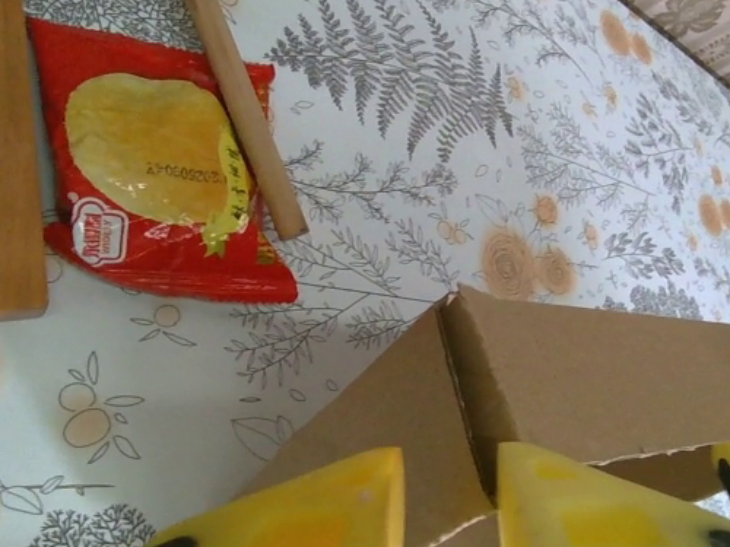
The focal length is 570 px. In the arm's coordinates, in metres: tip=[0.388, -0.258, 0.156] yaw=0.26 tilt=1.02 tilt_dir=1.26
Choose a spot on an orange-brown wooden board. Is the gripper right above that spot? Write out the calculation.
Orange-brown wooden board: at (6, 245)
Spot straight below the gripper: (449, 472)
Gap right in the picture ≈ -0.063 m
Gap up in the picture ≈ 0.060 m
Picture right, in the arm's axes = (cos(yaw), sin(yaw)) = (cos(0.26), sin(0.26)) = (0.966, 0.257)
Picture up, in the arm's axes = (-sin(yaw), cos(yaw)) = (-0.257, 0.966)
Move = gap right * picture right + gap up * picture up = -0.063 * (0.966, 0.257) + 0.060 * (-0.257, 0.966) = (-0.076, 0.042) m
Target = tip + move = (0.388, -0.258) + (-0.076, 0.042) = (0.312, -0.216) m
Length of the move = sqrt((-0.076)^2 + 0.042^2) = 0.087 m
Lined up (within 0.02 m)? 0.087 >= 0.02, so no
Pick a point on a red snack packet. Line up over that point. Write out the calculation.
Red snack packet: at (159, 209)
Spot straight below the gripper: (449, 472)
Gap right in the picture ≈ -0.027 m
Gap up in the picture ≈ 0.080 m
Picture right, in the arm's axes = (cos(yaw), sin(yaw)) = (cos(0.26), sin(0.26)) = (0.966, 0.257)
Picture up, in the arm's axes = (-sin(yaw), cos(yaw)) = (-0.257, 0.966)
Move = gap right * picture right + gap up * picture up = -0.027 * (0.966, 0.257) + 0.080 * (-0.257, 0.966) = (-0.047, 0.070) m
Target = tip + move = (0.388, -0.258) + (-0.047, 0.070) = (0.341, -0.188) m
Length of the move = sqrt((-0.047)^2 + 0.070^2) = 0.084 m
Lined up already (within 0.02 m)? 0.084 >= 0.02, so no
